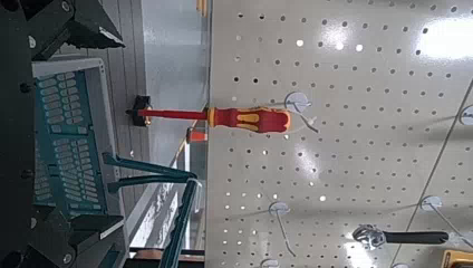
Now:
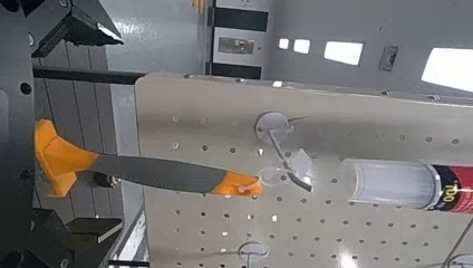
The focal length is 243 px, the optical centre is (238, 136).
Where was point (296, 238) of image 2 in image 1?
[332, 87]
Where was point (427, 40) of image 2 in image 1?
hidden
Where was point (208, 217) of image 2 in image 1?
[261, 64]
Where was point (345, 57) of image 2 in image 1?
hidden
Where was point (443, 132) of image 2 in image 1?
out of view
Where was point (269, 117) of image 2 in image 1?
out of view
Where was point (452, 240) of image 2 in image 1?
[462, 90]
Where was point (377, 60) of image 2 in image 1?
hidden
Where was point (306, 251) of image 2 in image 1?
[340, 102]
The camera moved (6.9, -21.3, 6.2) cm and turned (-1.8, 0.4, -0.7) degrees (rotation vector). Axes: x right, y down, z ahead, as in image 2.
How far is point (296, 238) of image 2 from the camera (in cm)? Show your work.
Same point in image 1: (332, 87)
Lens distortion: small
Corrected for the turn = (332, 87) rotated by (1.8, -0.4, 0.7) degrees = (331, 80)
Disparity in y = 80 − 238 = -158 px
Pixels from centre = 80 − 136 = -56 px
Depth = (focal length × move down − pixels from centre × move ahead) ÷ disparity = (243 × (-21.3) − (-56) × 6.2) ÷ (-158) = (-5175.9 − (-347.2)) ÷ (-158) = -4828.7 ÷ (-158) = 30.6 cm
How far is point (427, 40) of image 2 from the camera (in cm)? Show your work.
Same point in image 1: hidden, so can't triangulate
Depth ≈ 215.0 cm
